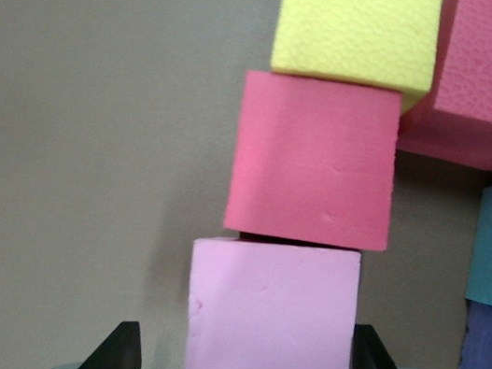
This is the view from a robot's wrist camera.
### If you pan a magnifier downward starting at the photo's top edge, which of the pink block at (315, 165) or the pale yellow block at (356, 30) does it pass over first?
The pale yellow block.

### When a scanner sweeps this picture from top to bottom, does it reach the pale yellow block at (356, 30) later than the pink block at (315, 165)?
No.

